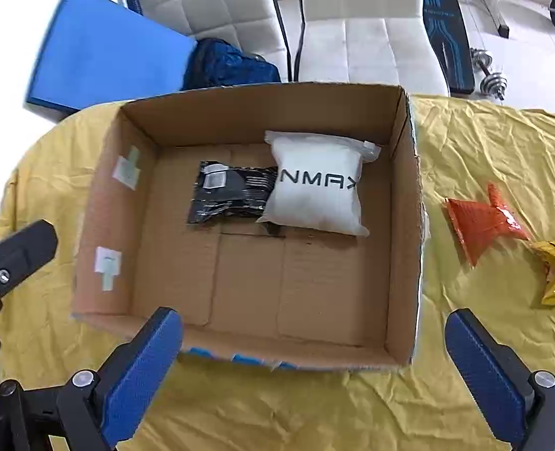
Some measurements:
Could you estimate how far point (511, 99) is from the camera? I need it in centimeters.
104 centimeters
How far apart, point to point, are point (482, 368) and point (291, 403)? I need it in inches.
11 inches
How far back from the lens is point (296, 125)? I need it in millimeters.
337 millimeters
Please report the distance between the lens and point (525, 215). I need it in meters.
0.30 meters
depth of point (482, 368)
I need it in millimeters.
73 millimeters
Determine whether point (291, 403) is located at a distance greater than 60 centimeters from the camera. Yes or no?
No
